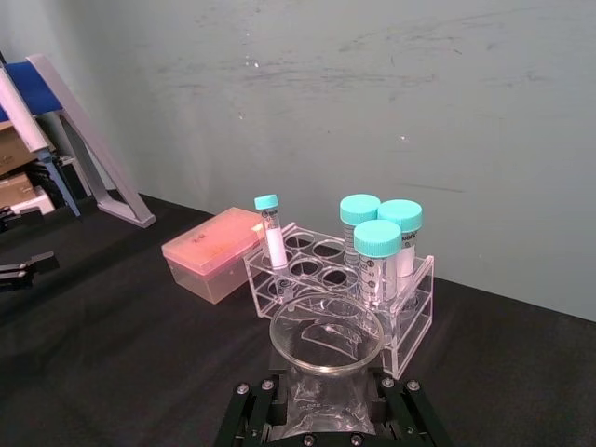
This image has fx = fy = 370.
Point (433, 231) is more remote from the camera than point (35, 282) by 8 inches.
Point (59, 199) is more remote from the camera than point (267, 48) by 36 inches.
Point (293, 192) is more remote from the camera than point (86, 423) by 23 inches.
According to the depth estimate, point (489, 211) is 24 inches from the camera.
